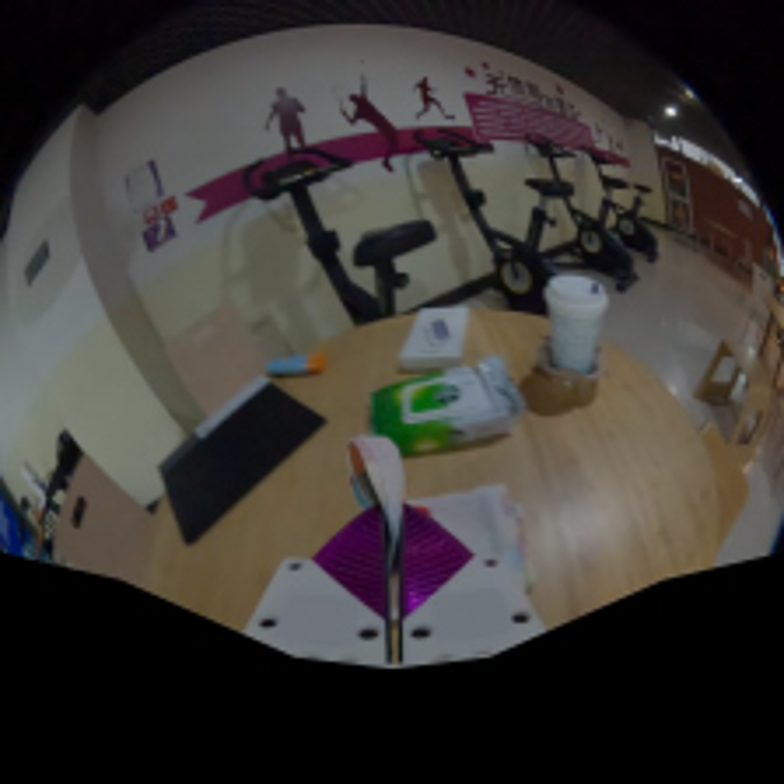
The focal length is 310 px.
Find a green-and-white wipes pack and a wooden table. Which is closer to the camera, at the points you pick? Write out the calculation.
Green-and-white wipes pack: pixel (428, 411), depth ≈ 41.1 cm
Wooden table: pixel (596, 491), depth ≈ 28.7 cm
Comparison: 28.7 < 41.1
Answer: wooden table
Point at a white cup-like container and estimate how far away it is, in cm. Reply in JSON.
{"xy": [575, 323], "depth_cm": 34.6}
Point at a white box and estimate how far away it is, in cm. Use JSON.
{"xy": [439, 337], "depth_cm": 57.0}
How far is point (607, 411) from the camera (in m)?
0.367
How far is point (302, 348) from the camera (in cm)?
206.4
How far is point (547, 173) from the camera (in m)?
2.295
